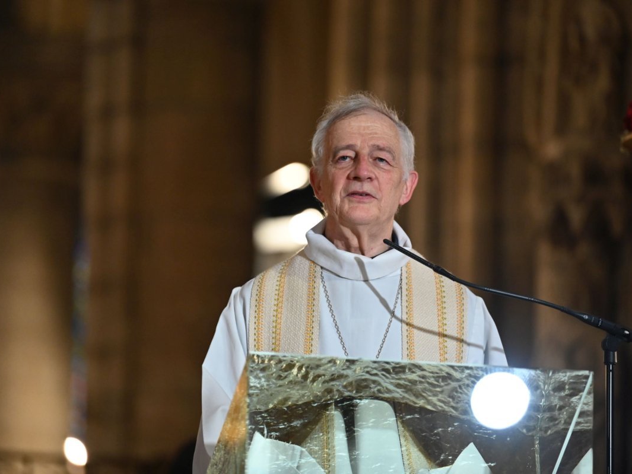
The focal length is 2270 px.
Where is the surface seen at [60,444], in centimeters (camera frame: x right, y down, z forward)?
(-242, 196, 2155)

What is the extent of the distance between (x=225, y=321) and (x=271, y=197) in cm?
977

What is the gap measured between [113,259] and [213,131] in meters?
1.21

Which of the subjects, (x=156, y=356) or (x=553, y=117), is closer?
(x=553, y=117)

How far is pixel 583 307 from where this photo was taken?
9813 millimetres

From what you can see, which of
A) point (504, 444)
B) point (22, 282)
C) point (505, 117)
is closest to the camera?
point (504, 444)

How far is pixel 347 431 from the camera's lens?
475 cm

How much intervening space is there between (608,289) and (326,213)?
2.81 metres

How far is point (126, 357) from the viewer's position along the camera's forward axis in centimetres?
1671

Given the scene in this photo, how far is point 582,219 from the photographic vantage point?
9977 millimetres

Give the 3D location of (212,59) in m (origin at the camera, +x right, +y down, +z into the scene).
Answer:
(-0.78, -1.34, 17.10)

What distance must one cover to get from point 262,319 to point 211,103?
32.9ft

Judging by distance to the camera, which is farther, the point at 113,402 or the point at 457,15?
the point at 113,402

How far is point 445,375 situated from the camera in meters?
4.84

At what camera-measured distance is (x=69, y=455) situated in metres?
20.4

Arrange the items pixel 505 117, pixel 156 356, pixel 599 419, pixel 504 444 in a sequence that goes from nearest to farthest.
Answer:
1. pixel 504 444
2. pixel 599 419
3. pixel 505 117
4. pixel 156 356

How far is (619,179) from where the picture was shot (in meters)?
9.81

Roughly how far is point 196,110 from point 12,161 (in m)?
5.63

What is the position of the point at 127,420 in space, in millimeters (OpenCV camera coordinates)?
(-1373, 1339, 16588)

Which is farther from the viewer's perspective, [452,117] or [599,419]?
[452,117]

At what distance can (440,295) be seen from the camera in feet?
24.0

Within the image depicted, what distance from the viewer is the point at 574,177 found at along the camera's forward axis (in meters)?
10.1

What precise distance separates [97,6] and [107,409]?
11.3ft
